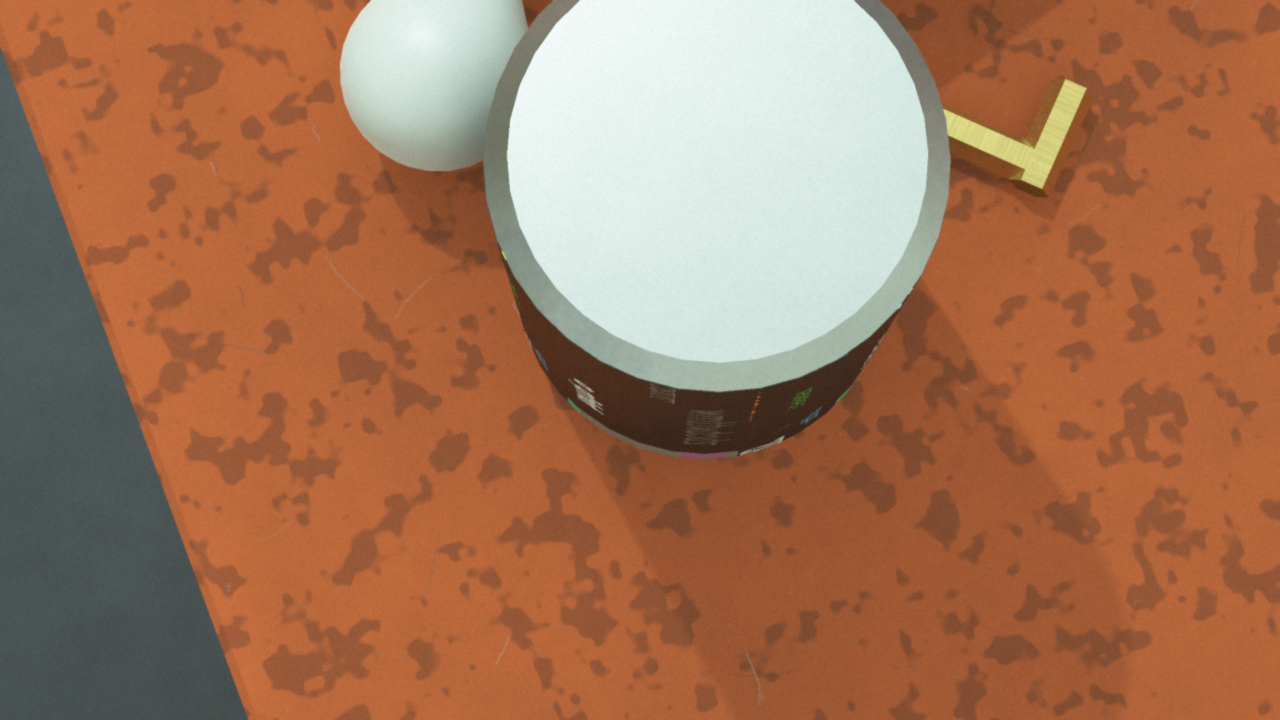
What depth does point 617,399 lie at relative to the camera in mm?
431

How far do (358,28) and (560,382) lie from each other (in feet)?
0.26

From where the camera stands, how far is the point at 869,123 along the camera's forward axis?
1.292ft

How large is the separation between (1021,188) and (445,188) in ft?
0.38

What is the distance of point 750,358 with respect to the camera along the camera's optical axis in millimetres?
388

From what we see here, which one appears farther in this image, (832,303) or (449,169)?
(449,169)

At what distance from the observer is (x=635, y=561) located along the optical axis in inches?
19.44

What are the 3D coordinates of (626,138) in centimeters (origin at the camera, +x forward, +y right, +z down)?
(39.3, -0.2, -3.5)

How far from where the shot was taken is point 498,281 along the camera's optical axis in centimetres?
50.2

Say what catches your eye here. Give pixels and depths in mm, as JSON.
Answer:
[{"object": "can", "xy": [713, 208], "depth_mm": 392}]

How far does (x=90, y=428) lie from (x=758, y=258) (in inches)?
40.06

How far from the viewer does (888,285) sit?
391 millimetres

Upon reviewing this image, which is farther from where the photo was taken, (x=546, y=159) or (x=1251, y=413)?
(x=1251, y=413)

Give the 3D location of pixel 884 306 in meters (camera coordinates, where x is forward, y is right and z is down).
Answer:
(0.392, 0.038, -0.008)

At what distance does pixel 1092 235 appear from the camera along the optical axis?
50.3cm

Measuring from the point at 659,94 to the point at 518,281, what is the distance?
37mm

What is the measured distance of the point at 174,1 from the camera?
510mm
